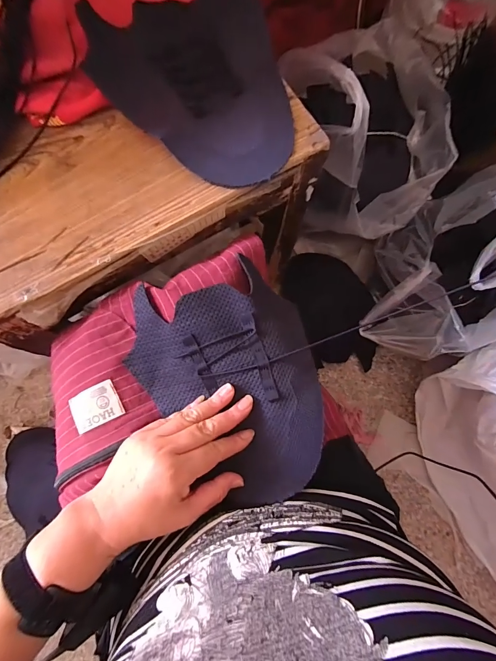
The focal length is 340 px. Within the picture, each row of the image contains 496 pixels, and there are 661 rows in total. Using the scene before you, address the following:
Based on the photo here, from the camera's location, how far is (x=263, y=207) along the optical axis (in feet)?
1.438

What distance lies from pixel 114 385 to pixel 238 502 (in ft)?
0.573

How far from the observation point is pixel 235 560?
24.5 centimetres

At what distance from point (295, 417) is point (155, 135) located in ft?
1.070

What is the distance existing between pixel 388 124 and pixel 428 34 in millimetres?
270

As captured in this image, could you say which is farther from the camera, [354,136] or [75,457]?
[354,136]

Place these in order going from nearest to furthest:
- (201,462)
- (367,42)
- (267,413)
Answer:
(201,462) < (267,413) < (367,42)

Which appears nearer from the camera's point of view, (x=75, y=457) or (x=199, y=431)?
(x=199, y=431)

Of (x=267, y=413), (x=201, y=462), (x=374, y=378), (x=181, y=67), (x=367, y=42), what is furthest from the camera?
(x=374, y=378)

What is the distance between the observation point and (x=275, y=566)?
0.238 metres

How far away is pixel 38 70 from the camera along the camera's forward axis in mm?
368

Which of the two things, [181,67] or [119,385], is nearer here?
[119,385]

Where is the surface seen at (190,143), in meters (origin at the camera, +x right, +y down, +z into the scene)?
(-0.062, -0.196, 0.375)

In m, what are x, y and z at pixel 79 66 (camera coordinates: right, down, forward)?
(-0.173, -0.267, 0.366)

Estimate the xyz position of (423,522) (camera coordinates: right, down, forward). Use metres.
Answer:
(0.403, 0.448, 0.745)

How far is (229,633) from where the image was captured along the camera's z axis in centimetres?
18.4

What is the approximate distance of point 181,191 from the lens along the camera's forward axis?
1.213 ft

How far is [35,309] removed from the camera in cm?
34.9

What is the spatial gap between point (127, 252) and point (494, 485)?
2.511ft

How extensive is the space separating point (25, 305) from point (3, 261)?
5.2 cm

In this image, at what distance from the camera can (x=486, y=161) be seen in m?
0.778

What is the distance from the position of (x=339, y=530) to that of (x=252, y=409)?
0.131 m

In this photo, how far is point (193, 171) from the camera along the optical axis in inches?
14.51
